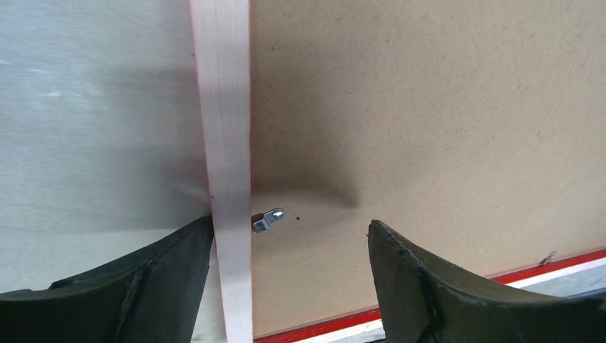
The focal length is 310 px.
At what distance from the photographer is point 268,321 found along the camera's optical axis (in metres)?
0.23

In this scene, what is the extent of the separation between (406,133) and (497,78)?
0.05m

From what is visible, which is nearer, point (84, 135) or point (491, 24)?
point (84, 135)

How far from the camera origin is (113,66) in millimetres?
97

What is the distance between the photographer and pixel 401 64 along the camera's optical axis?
12.7 centimetres

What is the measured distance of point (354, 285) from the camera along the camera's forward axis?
0.23m

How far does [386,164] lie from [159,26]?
11.7 centimetres

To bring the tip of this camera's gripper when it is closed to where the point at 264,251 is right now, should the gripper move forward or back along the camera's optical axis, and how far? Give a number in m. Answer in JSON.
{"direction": "forward", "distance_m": 0.027}

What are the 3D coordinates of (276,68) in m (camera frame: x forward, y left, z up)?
(0.113, 0.011, 0.039)

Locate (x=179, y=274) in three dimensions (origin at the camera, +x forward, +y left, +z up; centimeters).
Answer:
(10.5, 4.4, -3.4)

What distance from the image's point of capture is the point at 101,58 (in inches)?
3.73

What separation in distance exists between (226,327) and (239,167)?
0.12 m

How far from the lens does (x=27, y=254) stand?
13.1 cm

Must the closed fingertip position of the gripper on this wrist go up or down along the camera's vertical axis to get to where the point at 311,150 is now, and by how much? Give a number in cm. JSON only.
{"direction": "up", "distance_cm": 3.5}

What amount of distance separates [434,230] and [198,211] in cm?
15.9

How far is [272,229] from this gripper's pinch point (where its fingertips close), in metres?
0.02

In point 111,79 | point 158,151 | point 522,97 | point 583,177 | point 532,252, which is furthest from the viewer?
point 532,252

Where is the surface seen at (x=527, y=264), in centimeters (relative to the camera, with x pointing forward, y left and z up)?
(30.7, -22.2, -9.1)

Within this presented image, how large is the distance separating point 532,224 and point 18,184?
1.089ft

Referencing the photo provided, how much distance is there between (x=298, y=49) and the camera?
0.11 metres

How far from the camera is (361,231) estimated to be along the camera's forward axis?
19.1 centimetres

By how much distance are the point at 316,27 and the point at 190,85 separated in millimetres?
49

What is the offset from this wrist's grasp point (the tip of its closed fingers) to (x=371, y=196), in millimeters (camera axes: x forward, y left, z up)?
(24, -44, 12)

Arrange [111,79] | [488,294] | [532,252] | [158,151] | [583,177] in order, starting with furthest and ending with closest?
[532,252], [583,177], [158,151], [111,79], [488,294]

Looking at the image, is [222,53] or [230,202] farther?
[230,202]

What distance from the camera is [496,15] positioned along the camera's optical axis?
0.13m

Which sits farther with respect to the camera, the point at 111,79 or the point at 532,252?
the point at 532,252
